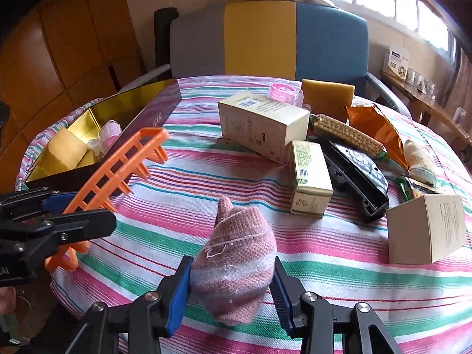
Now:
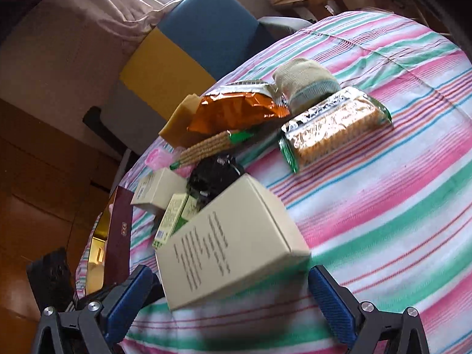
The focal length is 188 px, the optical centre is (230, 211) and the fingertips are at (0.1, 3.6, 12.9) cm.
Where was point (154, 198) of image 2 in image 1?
[290, 124]
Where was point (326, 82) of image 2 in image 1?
[435, 178]
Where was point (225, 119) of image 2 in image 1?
[376, 132]
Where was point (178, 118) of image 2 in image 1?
[339, 92]
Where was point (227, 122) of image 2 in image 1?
[375, 135]
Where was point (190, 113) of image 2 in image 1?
[349, 99]
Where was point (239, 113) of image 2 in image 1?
[387, 140]
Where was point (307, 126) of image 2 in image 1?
[421, 192]
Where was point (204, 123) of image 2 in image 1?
[358, 118]
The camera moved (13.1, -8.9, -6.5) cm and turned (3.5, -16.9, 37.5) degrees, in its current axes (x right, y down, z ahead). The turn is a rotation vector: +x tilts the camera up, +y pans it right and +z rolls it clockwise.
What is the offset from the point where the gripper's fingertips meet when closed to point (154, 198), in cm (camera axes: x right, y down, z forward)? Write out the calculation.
Same point in image 1: (290, 124)
Lens distortion: significant, but it mostly cancels in the depth
With the camera's turn undone = (290, 124) rotated by (-3.5, 16.9, -37.5) degrees = (281, 92)
Shift in x = 281 − 154 = 127 px
Pixels from centre = 281 − 230 = 51 px
Depth = (focal length × move right − pixels from centre × move ahead) / shift = (188 × 13.1 − 51 × (-6.5)) / 127 = (2462.8 − (-331.5)) / 127 = 2794.3 / 127 = 22.0 cm
Right of the camera ≈ -9.4 cm
Down from the camera ≈ -1.6 cm
Offset = (right, down, depth) − fingertips = (-9.4, -1.6, 22.0) − (0.1, 3.6, 12.9) = (-9.5, -5.2, 9.1) cm
Would closing now pinch that exact spot? no
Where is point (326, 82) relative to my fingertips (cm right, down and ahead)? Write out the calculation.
Same point in image 1: (435, 178)
Lens distortion: too large to triangulate
Depth ≈ 12.8 cm
Right of the camera ≈ 9.1 cm
Down from the camera ≈ -12.1 cm
Offset = (right, down, depth) − fingertips = (9.1, -12.1, 12.8) − (0.1, 3.6, 12.9) = (9.0, -15.7, -0.1) cm
Would closing now pinch that exact spot? no
